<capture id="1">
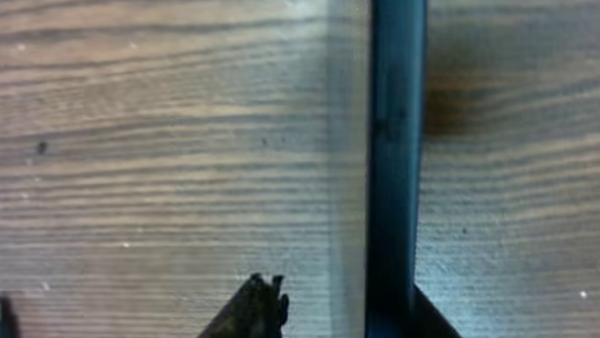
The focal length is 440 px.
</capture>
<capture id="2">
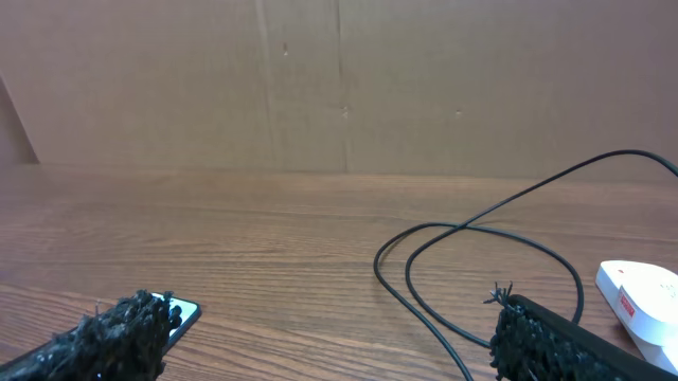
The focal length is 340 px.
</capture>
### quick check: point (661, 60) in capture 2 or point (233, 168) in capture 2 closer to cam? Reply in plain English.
Point (661, 60) in capture 2, it seems.

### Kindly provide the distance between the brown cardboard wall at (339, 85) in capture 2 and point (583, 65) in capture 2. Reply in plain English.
roughly 37.0 cm

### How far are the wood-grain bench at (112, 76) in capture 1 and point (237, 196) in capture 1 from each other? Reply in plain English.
I'd say 5.7 cm.

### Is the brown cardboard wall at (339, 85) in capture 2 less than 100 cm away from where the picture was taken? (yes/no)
yes

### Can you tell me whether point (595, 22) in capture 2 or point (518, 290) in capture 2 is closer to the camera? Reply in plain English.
Should be point (518, 290) in capture 2.

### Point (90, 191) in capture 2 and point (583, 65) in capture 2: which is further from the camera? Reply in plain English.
point (90, 191) in capture 2

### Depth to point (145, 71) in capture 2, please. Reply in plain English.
I'd estimate 68.3 cm.

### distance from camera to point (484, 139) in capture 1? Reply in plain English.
Around 12.7 cm.

